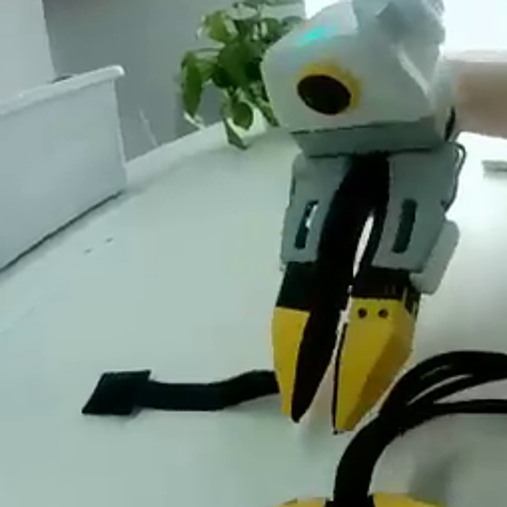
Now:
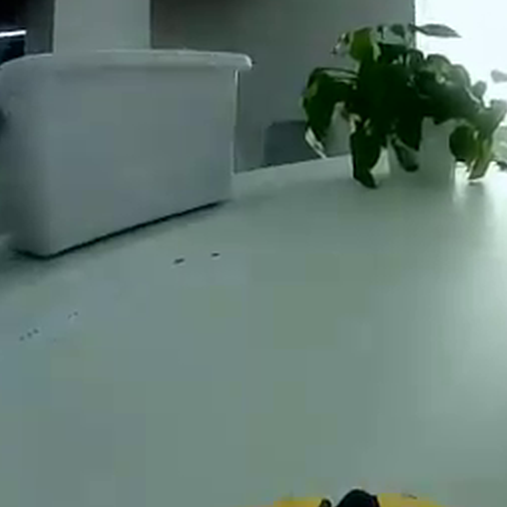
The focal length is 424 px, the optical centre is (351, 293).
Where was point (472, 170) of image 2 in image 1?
hidden
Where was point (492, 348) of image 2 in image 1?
hidden
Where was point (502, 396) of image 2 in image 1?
hidden
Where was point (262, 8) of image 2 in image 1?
out of view
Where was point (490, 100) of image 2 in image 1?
hidden
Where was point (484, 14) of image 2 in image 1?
out of view
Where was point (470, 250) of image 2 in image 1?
hidden
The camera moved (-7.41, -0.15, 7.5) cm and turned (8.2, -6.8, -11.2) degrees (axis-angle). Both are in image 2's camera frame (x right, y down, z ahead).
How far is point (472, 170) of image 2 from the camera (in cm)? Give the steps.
Match in image 1: hidden, so can't triangulate
Depth by eye ~ 80.7 cm
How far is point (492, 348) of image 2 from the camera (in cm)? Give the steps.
Match in image 1: hidden, so can't triangulate
Depth by eye ~ 21.5 cm
